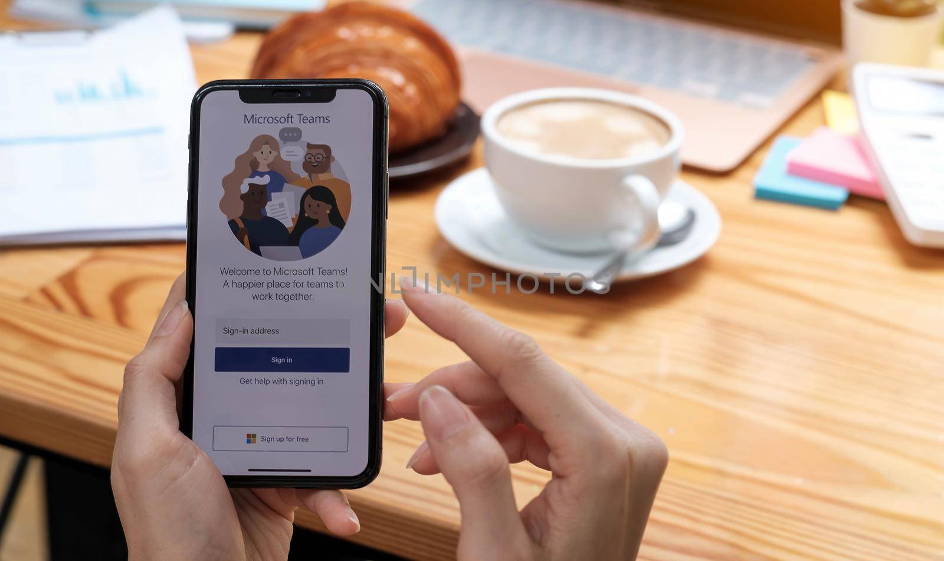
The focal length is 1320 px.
<question>Please report the distance between the lens and the white coffee cup at (582, 182). Answer in mm.</question>
<answer>628 mm</answer>
<question>Give the 3D distance separating the blue sticky note at (793, 184) and the white coffee cup at (582, 182). Answer in mm.</question>
<answer>160 mm</answer>
<question>Looking at this photo, what's the depth of the blue sticky note at (793, 184), in mm?</question>
<answer>727 mm</answer>
<question>Give me the range from the camera to point (29, 431). Answer in mm.</question>
<answer>580 mm</answer>
